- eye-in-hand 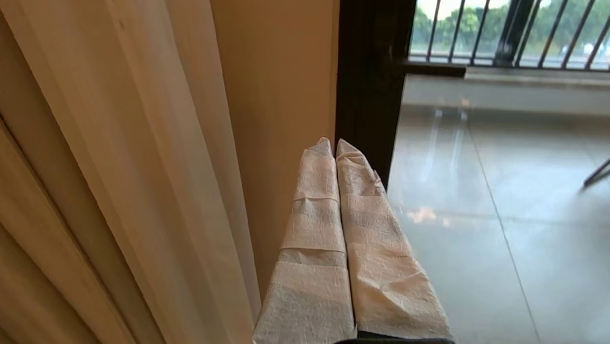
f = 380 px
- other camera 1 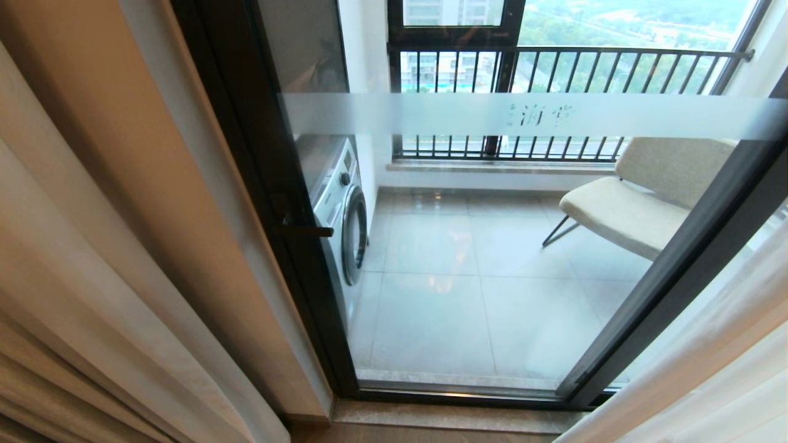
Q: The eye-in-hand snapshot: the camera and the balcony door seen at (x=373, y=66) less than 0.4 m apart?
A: No
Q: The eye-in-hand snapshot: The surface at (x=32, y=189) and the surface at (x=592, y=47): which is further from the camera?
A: The surface at (x=592, y=47) lies farther out.
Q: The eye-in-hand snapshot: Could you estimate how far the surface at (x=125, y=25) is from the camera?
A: It's roughly 0.335 m from the lens.
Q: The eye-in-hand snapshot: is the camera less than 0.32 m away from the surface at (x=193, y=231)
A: No
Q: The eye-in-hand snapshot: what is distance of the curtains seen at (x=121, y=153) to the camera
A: Its depth is about 0.412 m.
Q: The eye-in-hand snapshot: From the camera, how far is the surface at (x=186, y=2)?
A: The camera is 0.369 m from the surface at (x=186, y=2).
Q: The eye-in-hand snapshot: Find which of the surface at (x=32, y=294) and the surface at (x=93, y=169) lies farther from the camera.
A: The surface at (x=32, y=294) is more distant.
